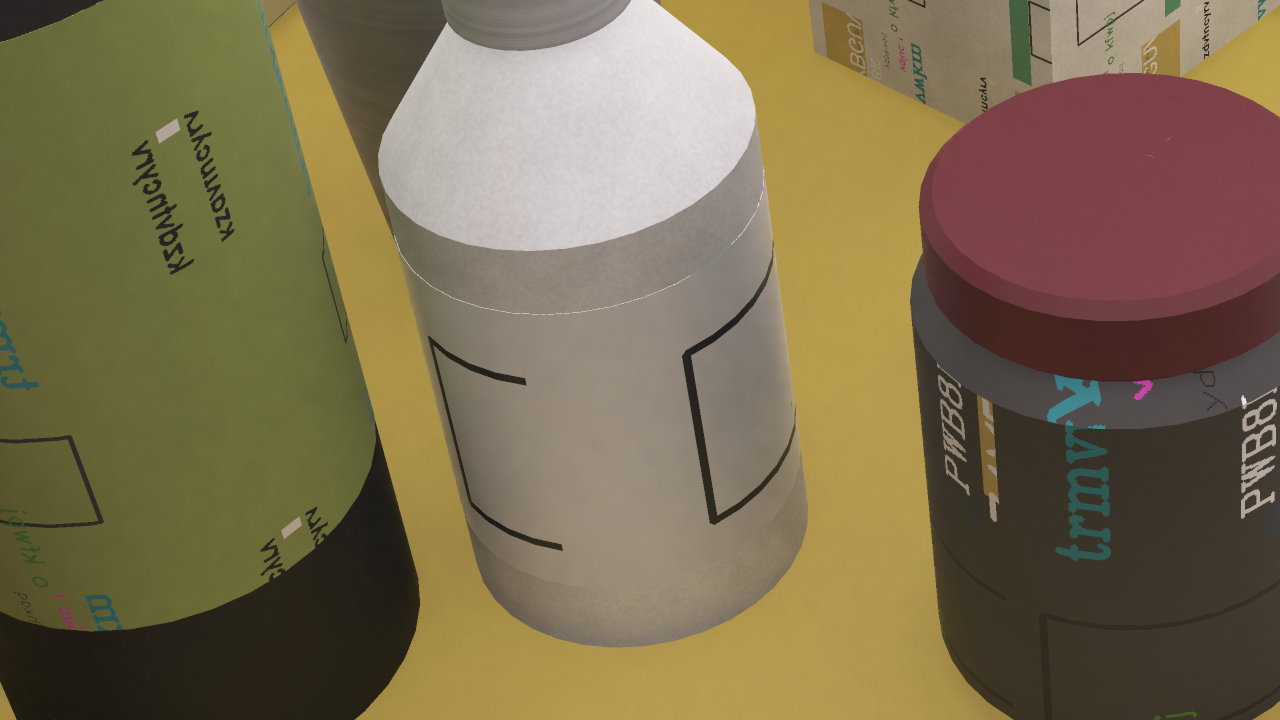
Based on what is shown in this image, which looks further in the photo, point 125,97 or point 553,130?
point 553,130

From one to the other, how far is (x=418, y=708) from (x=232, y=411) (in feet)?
0.252

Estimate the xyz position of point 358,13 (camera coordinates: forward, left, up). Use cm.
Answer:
(48.3, 5.2, 6.4)

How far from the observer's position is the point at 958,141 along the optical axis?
1.302 feet

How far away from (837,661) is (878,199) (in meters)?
0.129

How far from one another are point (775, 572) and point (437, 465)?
0.247 ft

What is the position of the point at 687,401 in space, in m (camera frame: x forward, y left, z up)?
(0.426, -0.008, -0.007)

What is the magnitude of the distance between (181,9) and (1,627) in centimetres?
12.1

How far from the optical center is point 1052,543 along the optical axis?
0.393 m

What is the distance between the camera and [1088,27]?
530 millimetres

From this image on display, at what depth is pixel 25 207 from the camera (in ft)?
1.204

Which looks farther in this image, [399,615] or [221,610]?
[399,615]

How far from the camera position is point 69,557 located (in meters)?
0.411

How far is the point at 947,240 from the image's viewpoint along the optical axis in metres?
0.379

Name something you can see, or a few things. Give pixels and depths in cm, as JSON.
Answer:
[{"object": "jar", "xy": [1106, 399], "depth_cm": 37.4}]

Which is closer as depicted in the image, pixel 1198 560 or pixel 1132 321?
pixel 1132 321

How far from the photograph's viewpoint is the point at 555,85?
39.8 cm

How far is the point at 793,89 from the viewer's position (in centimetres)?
57.9
